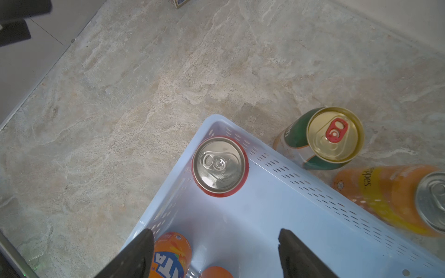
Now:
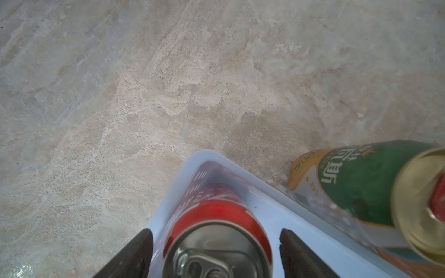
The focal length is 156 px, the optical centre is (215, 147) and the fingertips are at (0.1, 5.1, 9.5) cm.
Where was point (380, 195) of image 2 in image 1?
[302, 132]
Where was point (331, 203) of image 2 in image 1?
[287, 147]
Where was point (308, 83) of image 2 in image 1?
[290, 84]
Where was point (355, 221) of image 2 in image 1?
[296, 150]
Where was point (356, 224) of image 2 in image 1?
[296, 152]
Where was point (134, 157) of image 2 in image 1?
[167, 131]
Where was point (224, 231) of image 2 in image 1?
[224, 144]
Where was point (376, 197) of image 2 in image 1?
[301, 133]
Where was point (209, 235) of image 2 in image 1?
[216, 145]
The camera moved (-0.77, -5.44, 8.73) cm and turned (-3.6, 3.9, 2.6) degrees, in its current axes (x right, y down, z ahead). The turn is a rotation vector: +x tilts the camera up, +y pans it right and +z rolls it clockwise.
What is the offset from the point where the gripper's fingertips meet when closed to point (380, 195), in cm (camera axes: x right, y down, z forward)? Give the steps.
Match in image 1: (302, 132)
Lens distortion: small
Corrected for the turn = (302, 132) rotated by (3.6, -3.9, -2.6) degrees = (288, 119)
Shift in x = 288 - 380 = -92 px
Pixels from centre = 288 - 215 = 73 px
Depth = (focal length * move right - pixels from centre * move ahead) / shift = (156 * (-0.77) - 73 * 8.73) / (-92) = (-120.12 - 637.29) / (-92) = -757.41 / (-92) = 8.2 cm
Right of the camera = (x - centre x) * depth / focal length = (380 - 215) * 8.2 / 156 = 8.7 cm
Down from the camera = (y - centre y) * depth / focal length = (195 - 147) * 8.2 / 156 = 2.5 cm
From the fingertips = (right, down, depth) - fingertips = (8.7, 2.5, 8.2) - (0.1, 5.1, 9.5) = (8.6, -2.6, -1.3) cm
Between the fingers? no
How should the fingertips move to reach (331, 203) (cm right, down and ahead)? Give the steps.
Match in image 1: (287, 147)
Lens distortion: small
Corrected for the turn = (287, 147) rotated by (3.6, -3.9, -2.6) degrees = (274, 134)
Shift in y = 134 - 203 = -69 px
Pixels from centre = 134 - 147 = -13 px
Depth = (focal length * move down - pixels from centre * move ahead) / shift = (156 * (-5.44) - (-13) * 8.73) / (-69) = (-848.64 - (-113.49)) / (-69) = -735.15 / (-69) = 10.7 cm
Right of the camera: about 8.0 cm
Down from the camera: about 3.6 cm
From the fingertips = (right, down, depth) - fingertips = (8.0, 3.6, 10.7) - (0.1, 5.1, 9.5) = (7.9, -1.5, 1.2) cm
Between the fingers? no
